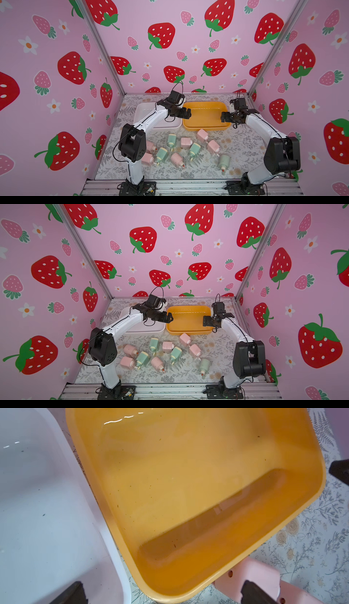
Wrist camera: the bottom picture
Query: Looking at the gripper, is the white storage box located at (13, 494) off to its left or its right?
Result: left
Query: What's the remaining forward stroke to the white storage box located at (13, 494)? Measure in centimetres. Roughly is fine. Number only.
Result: 11
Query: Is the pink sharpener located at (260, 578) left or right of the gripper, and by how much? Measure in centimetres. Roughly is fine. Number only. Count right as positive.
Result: +12
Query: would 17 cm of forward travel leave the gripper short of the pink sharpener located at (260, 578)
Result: no
